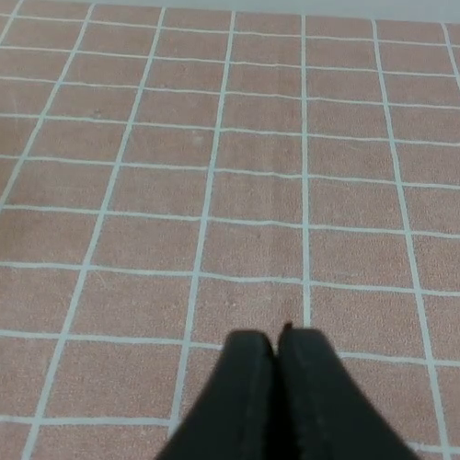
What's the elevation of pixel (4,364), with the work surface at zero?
0.000 meters
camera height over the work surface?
0.281 meters
